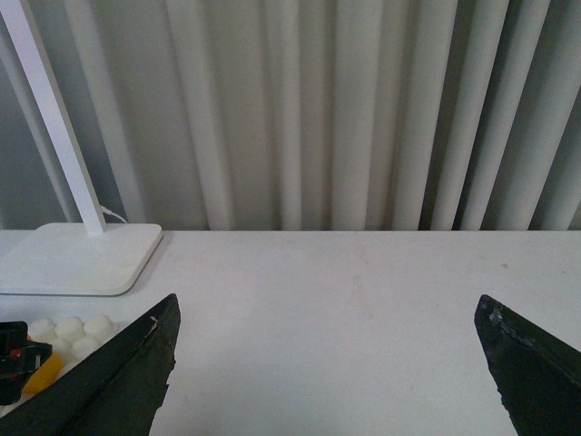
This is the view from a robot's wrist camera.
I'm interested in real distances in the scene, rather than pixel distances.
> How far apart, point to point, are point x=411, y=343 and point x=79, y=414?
about 0.383 m
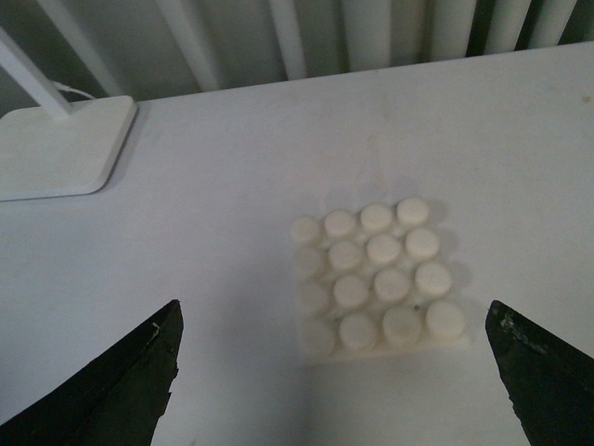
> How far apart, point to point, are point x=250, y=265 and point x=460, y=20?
about 0.349 m
